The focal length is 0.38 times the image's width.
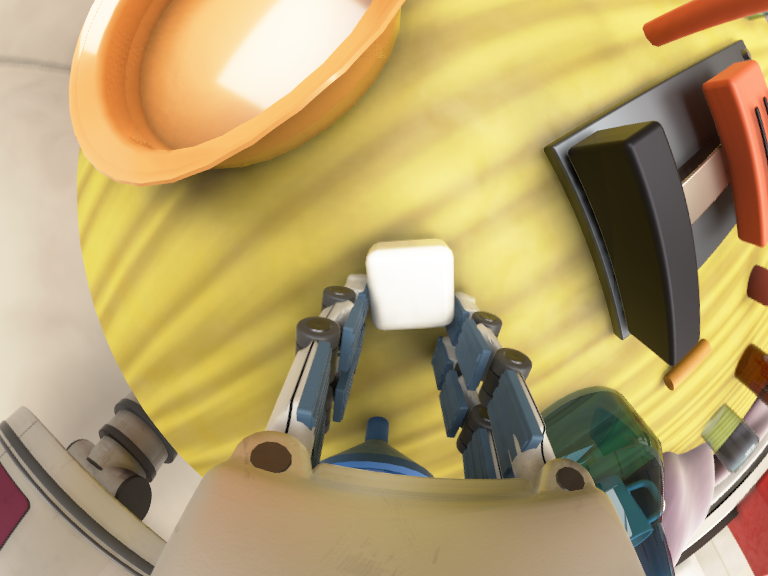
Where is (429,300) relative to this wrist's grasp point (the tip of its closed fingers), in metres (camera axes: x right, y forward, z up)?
(0.010, -0.016, 0.021)

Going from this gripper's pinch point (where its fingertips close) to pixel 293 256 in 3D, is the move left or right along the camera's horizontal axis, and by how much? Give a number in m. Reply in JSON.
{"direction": "left", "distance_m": 0.061}

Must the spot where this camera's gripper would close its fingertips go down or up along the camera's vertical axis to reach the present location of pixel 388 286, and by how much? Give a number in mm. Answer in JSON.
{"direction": "up", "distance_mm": 27}

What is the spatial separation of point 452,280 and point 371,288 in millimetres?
37

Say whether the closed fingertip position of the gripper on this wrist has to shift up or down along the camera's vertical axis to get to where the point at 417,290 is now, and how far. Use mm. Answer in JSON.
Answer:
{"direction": "up", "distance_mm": 25}

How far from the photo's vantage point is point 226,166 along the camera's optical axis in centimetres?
12.9

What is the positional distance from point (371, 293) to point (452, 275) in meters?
0.037

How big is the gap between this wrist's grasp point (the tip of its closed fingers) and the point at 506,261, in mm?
71

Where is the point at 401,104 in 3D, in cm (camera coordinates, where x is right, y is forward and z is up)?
(0.9, 12.9, 9.3)

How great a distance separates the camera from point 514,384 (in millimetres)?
81

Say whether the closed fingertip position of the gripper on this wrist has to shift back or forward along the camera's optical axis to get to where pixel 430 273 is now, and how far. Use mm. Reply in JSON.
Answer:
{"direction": "back", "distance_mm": 20}

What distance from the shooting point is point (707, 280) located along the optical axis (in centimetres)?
14.5

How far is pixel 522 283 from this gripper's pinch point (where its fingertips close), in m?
0.076

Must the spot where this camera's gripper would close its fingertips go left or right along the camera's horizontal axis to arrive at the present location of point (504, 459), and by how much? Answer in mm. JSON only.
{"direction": "right", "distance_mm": 24}

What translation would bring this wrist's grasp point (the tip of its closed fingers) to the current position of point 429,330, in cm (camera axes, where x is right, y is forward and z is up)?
(1.6, 2.3, 0.2)

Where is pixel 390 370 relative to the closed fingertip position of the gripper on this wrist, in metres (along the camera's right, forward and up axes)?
(-0.006, 0.033, -0.026)

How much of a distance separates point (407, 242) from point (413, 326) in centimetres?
4.0

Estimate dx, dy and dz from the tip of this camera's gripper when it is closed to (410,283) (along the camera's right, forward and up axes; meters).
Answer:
(0.001, -0.018, 0.028)

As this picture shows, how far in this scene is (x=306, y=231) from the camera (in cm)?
15.3

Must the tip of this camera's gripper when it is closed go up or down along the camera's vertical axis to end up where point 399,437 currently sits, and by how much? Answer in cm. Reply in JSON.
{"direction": "down", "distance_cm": 8.6}
